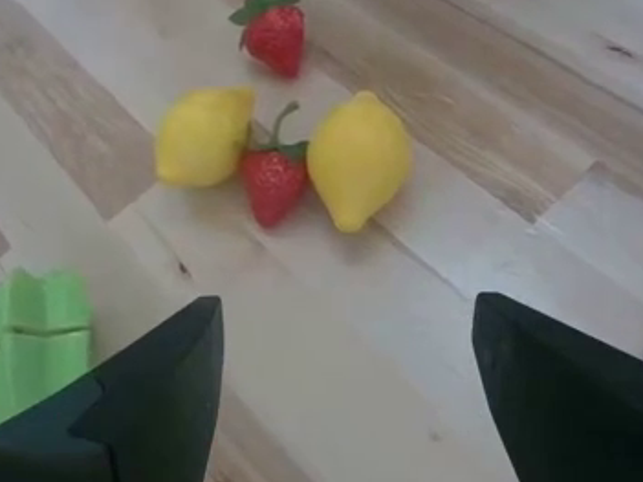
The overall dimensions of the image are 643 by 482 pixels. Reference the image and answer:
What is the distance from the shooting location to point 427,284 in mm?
254

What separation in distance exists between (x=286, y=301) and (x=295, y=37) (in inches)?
5.34

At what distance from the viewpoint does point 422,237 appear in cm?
26.3

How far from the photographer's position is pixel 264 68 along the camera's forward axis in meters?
0.32

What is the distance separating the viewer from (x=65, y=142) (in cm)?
31.7

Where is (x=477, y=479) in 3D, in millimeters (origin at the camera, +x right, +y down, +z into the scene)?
(55, 85, 219)

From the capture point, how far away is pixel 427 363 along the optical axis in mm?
239

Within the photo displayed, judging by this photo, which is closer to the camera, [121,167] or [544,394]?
[544,394]

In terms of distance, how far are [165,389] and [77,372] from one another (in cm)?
17.8

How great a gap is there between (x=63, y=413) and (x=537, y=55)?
291 mm

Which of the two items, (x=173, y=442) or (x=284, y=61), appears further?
(x=284, y=61)

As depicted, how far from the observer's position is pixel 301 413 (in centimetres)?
23.8

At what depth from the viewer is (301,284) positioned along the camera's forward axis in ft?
0.86

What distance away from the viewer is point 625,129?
272 mm

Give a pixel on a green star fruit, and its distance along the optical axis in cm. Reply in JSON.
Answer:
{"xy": [32, 330], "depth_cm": 22.7}

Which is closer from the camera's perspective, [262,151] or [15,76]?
[262,151]

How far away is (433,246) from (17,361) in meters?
0.17

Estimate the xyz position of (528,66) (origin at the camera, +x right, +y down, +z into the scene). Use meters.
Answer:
(0.101, -0.086, 0.294)
